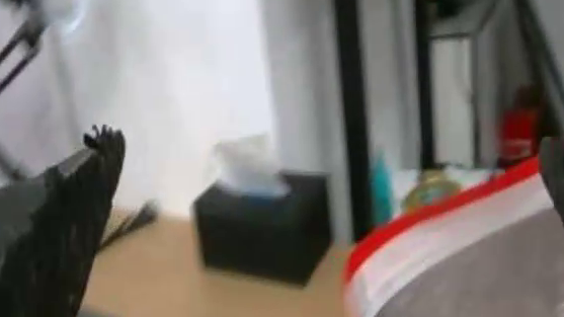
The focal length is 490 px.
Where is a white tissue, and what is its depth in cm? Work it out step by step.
Position in the image: (247, 170)
Endpoints: (215, 169), (278, 166)
Span in pixels = sqrt((278 - 215)**2 + (169 - 166)**2) = 63 px
True span ~ 10.6 cm
Depth = focal length * true span / span in pixels = 490 * 10.6 / 63 = 82.4 cm
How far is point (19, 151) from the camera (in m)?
1.10
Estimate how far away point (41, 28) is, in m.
0.85
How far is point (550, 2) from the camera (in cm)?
249.2
